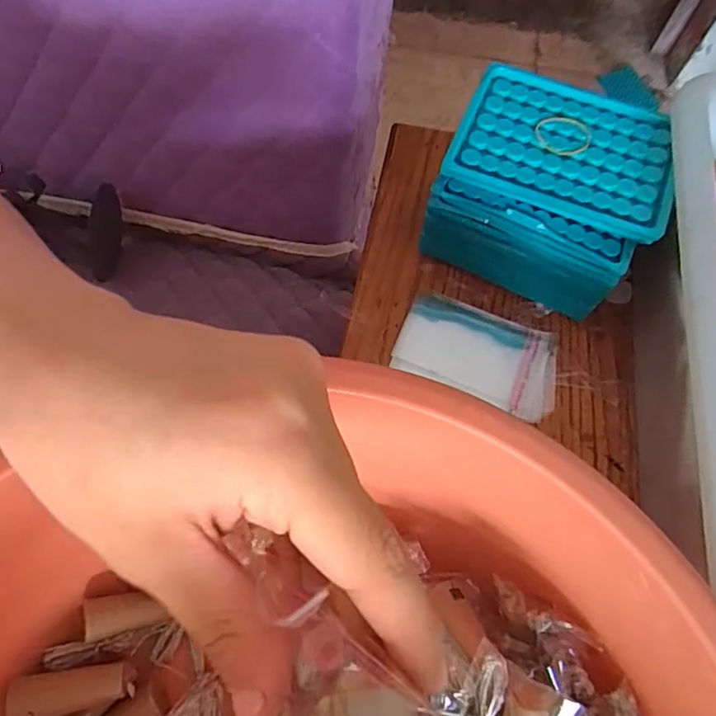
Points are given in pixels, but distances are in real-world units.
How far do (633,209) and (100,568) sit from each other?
0.35 metres

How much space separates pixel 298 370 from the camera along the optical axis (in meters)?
0.12

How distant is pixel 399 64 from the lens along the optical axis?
1.32 m

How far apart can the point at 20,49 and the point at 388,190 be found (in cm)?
28.3

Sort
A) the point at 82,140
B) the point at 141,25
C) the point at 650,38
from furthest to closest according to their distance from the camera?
the point at 650,38 → the point at 82,140 → the point at 141,25

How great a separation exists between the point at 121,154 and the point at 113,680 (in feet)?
1.22

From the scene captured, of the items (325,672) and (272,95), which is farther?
(272,95)

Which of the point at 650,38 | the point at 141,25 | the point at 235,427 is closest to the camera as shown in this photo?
the point at 235,427

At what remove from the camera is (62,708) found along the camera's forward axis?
260 millimetres

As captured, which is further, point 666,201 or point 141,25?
point 141,25

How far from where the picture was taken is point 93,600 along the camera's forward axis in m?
0.28

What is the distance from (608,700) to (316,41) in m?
0.40

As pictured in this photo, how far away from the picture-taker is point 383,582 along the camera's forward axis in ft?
0.37

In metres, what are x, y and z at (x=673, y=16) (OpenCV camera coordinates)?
(0.744, -0.804, 1.298)

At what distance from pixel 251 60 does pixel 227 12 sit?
1.25 inches

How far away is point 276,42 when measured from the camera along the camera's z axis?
0.36 m

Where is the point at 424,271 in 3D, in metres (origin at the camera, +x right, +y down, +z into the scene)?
(0.050, -0.064, 0.412)

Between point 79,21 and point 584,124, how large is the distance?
1.096 feet

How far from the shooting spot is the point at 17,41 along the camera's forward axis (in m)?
0.39

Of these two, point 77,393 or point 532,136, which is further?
point 532,136

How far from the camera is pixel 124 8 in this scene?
349 mm

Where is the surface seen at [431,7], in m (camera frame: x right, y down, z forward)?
(0.189, -0.897, 1.407)

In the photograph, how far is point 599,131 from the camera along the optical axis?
34.4cm
